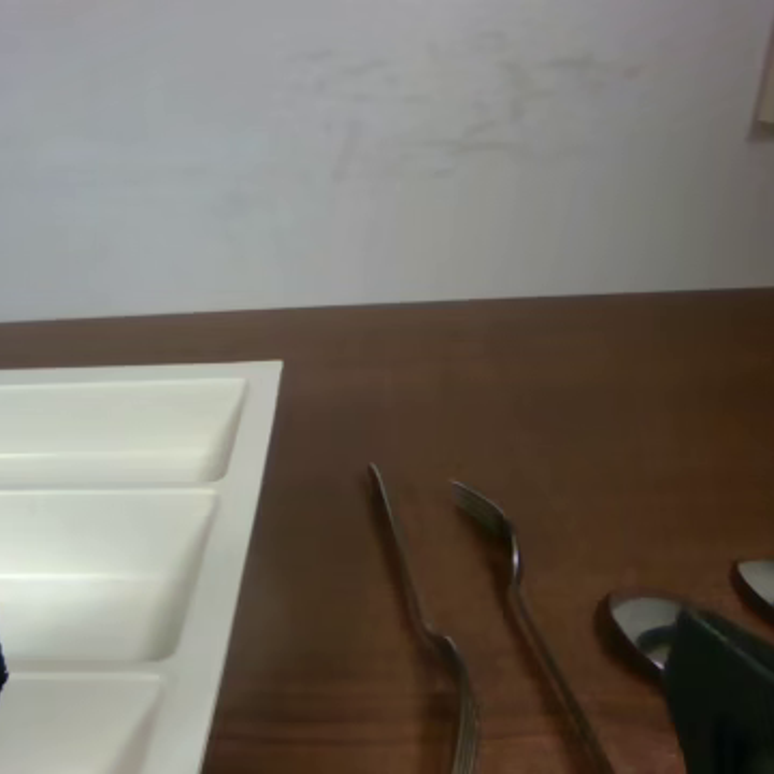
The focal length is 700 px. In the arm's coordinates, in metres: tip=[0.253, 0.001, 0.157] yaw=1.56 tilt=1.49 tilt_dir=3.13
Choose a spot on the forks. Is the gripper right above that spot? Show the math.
Forks: pixel (493, 517)
Where the gripper would land: below the picture
Error right in the picture ≈ 0.078 m
Error up in the picture ≈ 0.217 m
Picture right, in the arm's axes = (cos(yaw), sin(yaw)) = (cos(1.56), sin(1.56)) = (0.011, 1.000)
Picture up, in the arm's axes = (-sin(yaw), cos(yaw)) = (-1.000, 0.011)
Move = error right × picture right + error up × picture up = 0.078 × (0.011, 1.000) + 0.217 × (-1.000, 0.011) = (-0.216, 0.080) m
Goal = tip + move = (0.253, 0.001) + (-0.216, 0.080) = (0.037, 0.081) m
Distance to move = √((-0.216)² + 0.080²) = 0.230 m
Lined up (within 0.02 m)? 0.230 ≥ 0.02, so no
